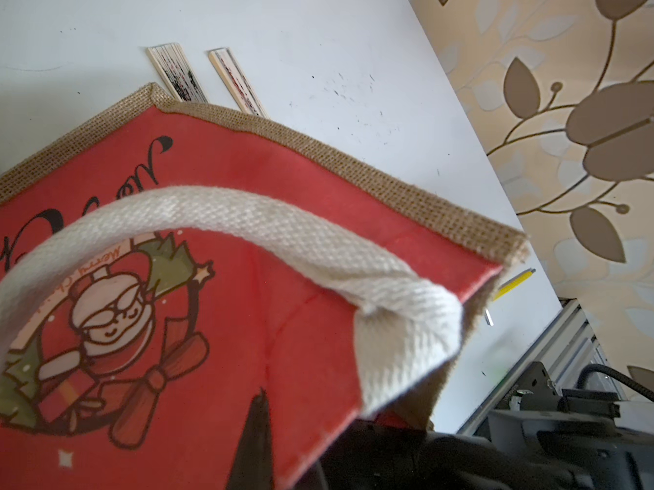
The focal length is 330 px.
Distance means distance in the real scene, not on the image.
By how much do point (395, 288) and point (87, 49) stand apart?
16.56 inches

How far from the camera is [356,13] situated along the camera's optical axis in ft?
1.985

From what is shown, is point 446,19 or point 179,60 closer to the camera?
point 179,60

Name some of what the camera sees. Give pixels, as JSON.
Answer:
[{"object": "woven handle", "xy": [214, 210]}]

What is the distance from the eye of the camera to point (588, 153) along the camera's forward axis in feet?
2.131

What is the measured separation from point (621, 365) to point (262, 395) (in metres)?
0.863

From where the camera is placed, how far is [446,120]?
0.667m

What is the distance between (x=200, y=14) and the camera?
1.342ft

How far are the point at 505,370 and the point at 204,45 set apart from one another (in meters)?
0.626

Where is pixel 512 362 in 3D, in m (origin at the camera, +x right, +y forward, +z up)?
(0.285, 0.575, -0.172)

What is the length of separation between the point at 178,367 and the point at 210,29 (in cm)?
44.8

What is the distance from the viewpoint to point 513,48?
2.212 feet

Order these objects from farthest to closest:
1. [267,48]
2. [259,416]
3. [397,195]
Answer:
1. [267,48]
2. [397,195]
3. [259,416]

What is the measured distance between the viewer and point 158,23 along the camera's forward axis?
0.370 meters

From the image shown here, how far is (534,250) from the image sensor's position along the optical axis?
707mm

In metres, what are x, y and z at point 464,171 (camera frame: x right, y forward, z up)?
(0.251, 0.654, 0.131)

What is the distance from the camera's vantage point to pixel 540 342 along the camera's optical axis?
628 mm

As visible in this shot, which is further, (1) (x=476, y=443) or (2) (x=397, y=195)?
(1) (x=476, y=443)
